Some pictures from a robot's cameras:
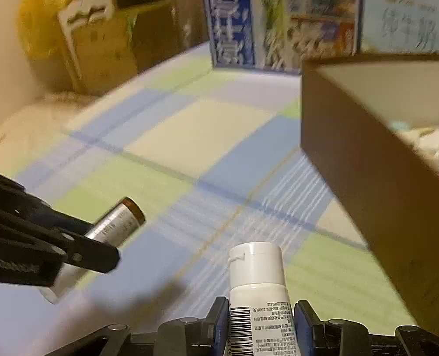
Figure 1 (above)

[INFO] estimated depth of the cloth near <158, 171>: 0.399 m.
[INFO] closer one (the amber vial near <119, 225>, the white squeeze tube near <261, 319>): The white squeeze tube.
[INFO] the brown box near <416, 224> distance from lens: 0.184 m.
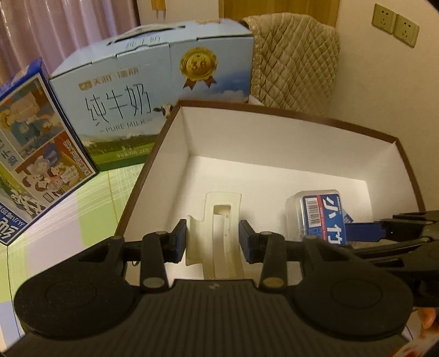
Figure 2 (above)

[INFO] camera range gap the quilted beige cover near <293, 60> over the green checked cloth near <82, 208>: 0.152 m.
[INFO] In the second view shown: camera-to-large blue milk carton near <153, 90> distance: 0.240 m.
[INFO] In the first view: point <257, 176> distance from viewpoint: 0.364 m.
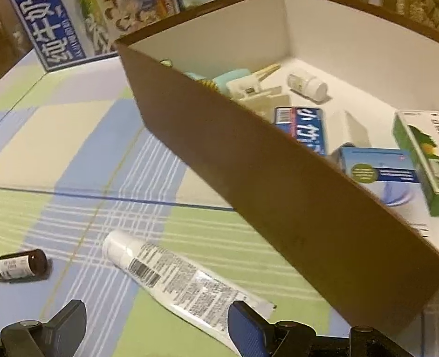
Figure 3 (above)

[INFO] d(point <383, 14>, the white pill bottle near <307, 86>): 0.128 m.
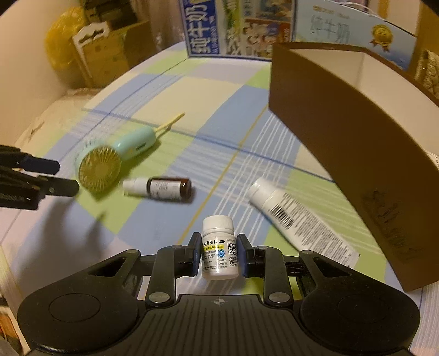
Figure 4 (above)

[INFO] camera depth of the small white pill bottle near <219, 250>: 0.124 m.
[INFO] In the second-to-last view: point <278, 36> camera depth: 0.454 m.
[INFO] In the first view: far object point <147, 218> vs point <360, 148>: Point <147, 218>.
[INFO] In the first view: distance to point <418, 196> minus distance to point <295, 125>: -0.259 m.
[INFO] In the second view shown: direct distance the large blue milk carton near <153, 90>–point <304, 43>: 0.451 m.
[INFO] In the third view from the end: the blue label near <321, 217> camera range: 0.165 m.
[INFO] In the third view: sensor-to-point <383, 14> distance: 0.317 m.
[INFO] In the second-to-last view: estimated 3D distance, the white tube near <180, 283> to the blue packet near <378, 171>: 0.176 m.
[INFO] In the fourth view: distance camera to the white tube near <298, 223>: 0.188 m.
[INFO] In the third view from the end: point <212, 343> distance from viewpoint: 0.037 m.
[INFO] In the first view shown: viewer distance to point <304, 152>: 0.381 m.
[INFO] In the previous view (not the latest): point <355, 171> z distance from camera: 0.260 m.
